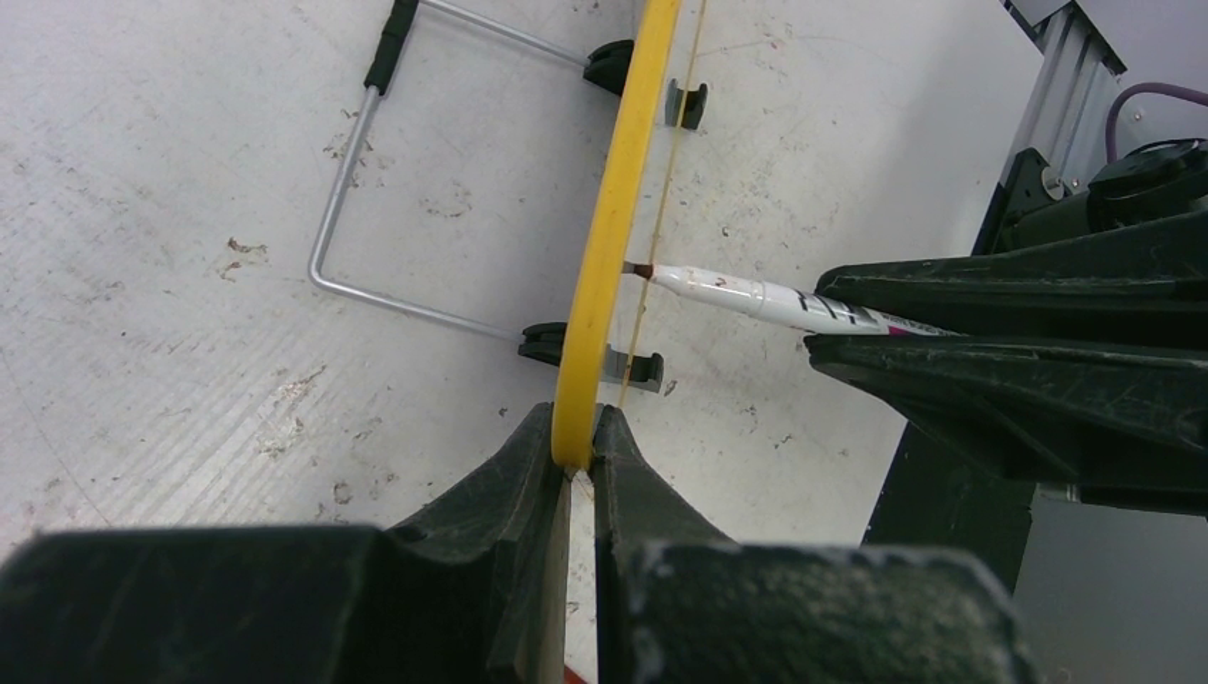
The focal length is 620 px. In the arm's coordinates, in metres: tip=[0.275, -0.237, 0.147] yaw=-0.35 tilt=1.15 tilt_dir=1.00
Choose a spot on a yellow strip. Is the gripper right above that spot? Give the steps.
Yellow strip: at (597, 285)
Going straight down, the gripper lands at: (453, 447)
Gap right in the picture ≈ -0.024 m, after correcting for the viewing angle (in raw pixels, the point is right of the landing spot)
Gap up in the picture ≈ 0.013 m
Picture right, in the arm's axes = (cos(yaw), sin(yaw)) = (cos(-0.35), sin(-0.35)) = (0.939, -0.343)
Picture up, in the arm's axes = (-sin(yaw), cos(yaw)) = (0.343, 0.939)
Move = gap right × picture right + gap up × picture up = -0.024 × (0.939, -0.343) + 0.013 × (0.343, 0.939) = (-0.018, 0.020) m
Goal = tip + move = (0.275, -0.237) + (-0.018, 0.020) = (0.257, -0.217) m
Distance to move = √((-0.018)² + 0.020²) = 0.027 m
Lined up (within 0.02 m)? 0.027 ≥ 0.02, so no
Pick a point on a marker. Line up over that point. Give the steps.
Marker: at (778, 305)
Going straight down, the gripper lands at: (453, 447)
Gap right in the picture ≈ 0.044 m
Gap up in the picture ≈ 0.029 m
Picture right, in the arm's axes = (cos(yaw), sin(yaw)) = (cos(-0.35), sin(-0.35)) = (0.939, -0.343)
Picture up, in the arm's axes = (-sin(yaw), cos(yaw)) = (0.343, 0.939)
Move = gap right × picture right + gap up × picture up = 0.044 × (0.939, -0.343) + 0.029 × (0.343, 0.939) = (0.051, 0.012) m
Goal = tip + move = (0.275, -0.237) + (0.051, 0.012) = (0.326, -0.225) m
Distance to move = √(0.051² + 0.012²) = 0.052 m
Lined up already (within 0.02 m)? 0.052 ≥ 0.02, so no
